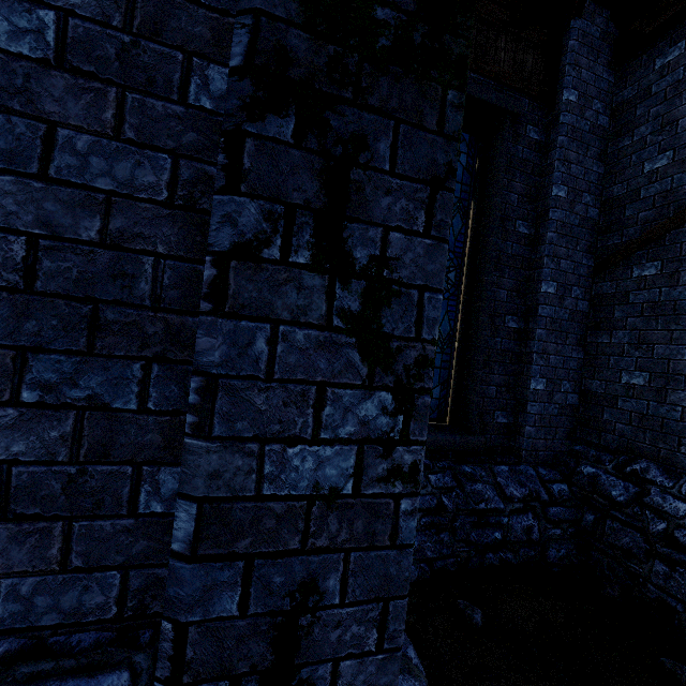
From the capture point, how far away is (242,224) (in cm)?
104

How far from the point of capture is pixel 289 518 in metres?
1.11

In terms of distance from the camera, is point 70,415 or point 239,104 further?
point 70,415

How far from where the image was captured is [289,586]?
3.66 ft

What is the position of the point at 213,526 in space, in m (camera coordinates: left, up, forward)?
(0.39, -0.56, 1.04)

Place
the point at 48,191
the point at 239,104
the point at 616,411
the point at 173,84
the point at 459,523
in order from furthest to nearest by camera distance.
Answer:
the point at 616,411 > the point at 459,523 > the point at 173,84 > the point at 48,191 > the point at 239,104

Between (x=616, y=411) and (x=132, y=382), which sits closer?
(x=132, y=382)

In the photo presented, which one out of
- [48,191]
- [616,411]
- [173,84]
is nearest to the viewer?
[48,191]

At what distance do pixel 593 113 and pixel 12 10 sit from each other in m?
7.09

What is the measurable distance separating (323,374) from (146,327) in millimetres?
669

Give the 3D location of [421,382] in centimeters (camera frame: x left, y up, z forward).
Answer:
(-28, -14, 124)

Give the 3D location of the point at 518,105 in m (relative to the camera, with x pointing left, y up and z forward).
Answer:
(-2.62, 3.56, 5.14)

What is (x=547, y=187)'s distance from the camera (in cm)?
537

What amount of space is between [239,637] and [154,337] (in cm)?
102

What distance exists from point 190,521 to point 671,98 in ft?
24.6

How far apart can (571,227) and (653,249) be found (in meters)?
1.07

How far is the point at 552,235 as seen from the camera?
5.24m

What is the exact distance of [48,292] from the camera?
1.14 metres

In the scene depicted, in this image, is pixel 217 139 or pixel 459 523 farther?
pixel 459 523

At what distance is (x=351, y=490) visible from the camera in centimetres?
117

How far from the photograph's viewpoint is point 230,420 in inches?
41.3

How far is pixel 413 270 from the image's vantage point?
4.00ft

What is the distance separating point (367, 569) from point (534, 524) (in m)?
4.65
